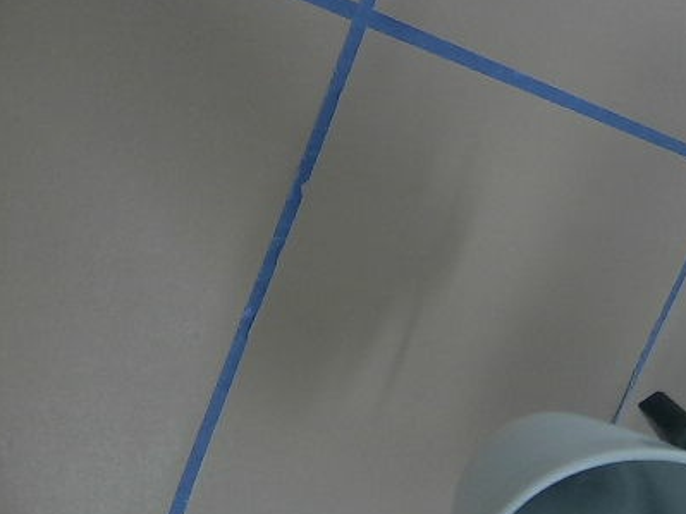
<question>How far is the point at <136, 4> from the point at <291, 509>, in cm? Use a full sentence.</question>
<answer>As the crow flies, the point at <136, 4> to the point at <291, 509> is 35.1 cm.</answer>
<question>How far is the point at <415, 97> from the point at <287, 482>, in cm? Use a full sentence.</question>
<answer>As the crow flies, the point at <415, 97> to the point at <287, 482> is 27.1 cm.</answer>
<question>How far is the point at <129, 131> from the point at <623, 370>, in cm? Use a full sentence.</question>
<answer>As the crow flies, the point at <129, 131> to the point at <623, 370> is 48.3 cm.</answer>
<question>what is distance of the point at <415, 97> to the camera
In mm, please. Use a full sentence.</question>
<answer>In this image, the depth of the point at <415, 97> is roughly 476 mm.</answer>
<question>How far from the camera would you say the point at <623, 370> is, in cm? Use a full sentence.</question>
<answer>Measured from the camera, the point at <623, 370> is 69.2 cm away.</answer>
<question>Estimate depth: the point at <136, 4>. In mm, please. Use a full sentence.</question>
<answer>From the lens, the point at <136, 4> is about 381 mm away.</answer>
